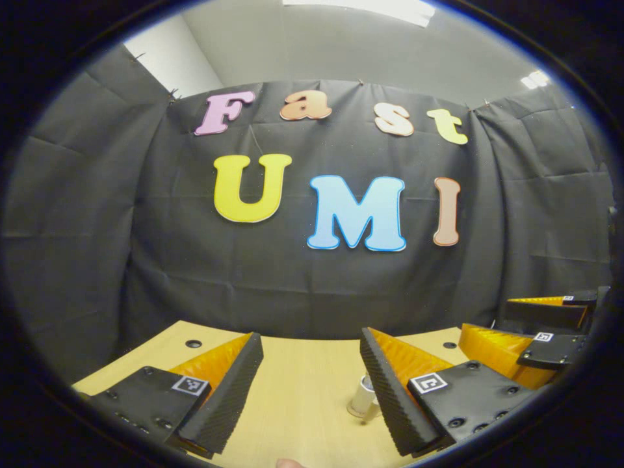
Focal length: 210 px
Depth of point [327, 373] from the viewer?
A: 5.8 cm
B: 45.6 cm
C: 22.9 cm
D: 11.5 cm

B

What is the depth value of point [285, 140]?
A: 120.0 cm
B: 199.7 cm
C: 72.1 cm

C

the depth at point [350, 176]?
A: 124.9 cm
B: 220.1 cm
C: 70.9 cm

C

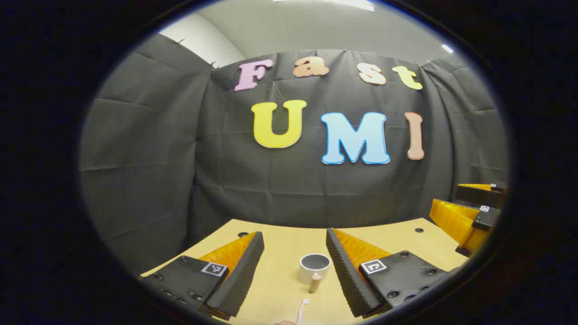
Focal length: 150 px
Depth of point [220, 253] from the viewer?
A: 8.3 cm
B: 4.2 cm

A

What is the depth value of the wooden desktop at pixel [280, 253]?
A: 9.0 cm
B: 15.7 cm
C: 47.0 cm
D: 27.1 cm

C

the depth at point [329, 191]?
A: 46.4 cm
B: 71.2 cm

B

